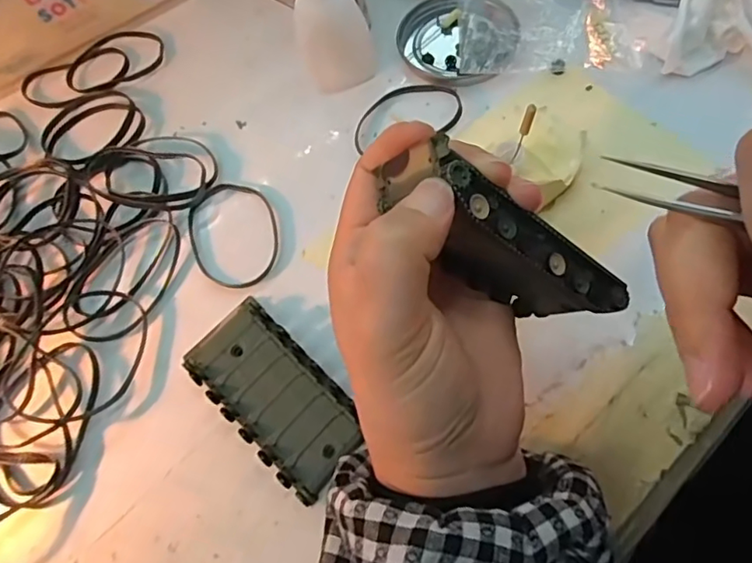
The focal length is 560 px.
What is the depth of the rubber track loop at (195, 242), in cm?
31.2
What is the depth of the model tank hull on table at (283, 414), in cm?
26.1
